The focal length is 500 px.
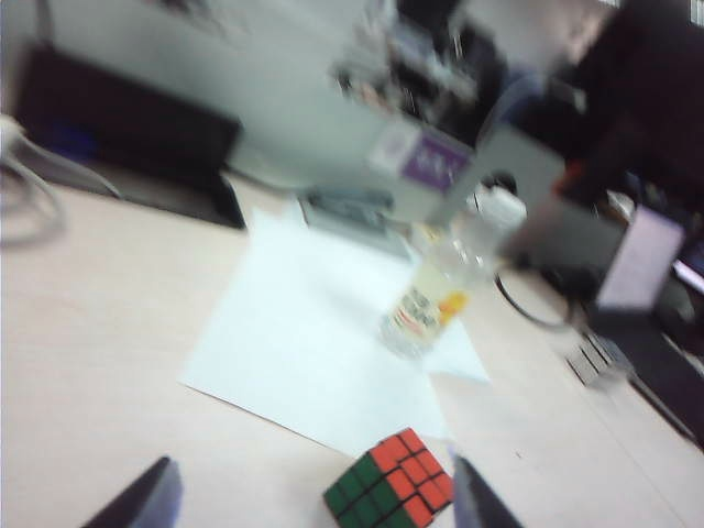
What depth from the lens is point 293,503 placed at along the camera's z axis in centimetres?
33.7

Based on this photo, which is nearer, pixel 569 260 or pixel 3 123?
pixel 3 123

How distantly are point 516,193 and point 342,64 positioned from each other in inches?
14.06

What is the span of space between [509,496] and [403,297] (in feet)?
0.699

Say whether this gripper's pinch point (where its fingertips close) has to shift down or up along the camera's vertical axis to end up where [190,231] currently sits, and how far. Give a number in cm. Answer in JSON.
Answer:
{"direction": "up", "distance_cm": 7.3}

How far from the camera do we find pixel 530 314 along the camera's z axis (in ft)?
2.835

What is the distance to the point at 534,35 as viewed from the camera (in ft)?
3.144

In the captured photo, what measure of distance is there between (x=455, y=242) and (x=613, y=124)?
0.742m

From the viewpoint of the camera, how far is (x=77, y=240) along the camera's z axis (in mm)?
425

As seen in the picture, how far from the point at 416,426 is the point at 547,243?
703mm

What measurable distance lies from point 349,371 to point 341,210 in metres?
0.324

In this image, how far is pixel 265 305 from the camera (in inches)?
19.21

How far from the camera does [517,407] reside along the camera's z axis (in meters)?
0.591

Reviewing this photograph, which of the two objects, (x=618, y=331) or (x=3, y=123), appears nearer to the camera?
(x=3, y=123)

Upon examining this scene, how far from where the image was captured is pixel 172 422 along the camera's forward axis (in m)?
0.335

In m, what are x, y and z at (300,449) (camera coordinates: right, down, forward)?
(-0.045, 0.138, 0.375)

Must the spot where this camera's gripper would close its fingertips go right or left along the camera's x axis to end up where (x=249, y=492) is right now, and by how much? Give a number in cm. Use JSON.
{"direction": "left", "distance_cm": 6.4}

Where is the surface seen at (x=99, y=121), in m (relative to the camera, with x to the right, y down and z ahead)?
(-0.284, -0.156, 0.544)

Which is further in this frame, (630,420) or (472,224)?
(630,420)

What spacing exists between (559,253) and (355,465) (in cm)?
87.7

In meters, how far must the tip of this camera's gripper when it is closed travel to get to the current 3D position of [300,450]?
0.299

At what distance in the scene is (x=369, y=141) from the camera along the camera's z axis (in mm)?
731

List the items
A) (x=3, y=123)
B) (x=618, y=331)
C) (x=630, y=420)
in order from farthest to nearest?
(x=618, y=331) → (x=630, y=420) → (x=3, y=123)

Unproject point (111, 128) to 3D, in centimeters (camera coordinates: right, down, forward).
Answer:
(-27.5, -15.1, 55.2)

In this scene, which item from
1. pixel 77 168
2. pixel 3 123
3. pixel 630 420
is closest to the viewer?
pixel 3 123

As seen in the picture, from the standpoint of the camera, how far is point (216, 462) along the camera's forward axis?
330 millimetres

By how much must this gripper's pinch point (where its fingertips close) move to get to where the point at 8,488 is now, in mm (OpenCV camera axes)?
(-172, 77, 160)
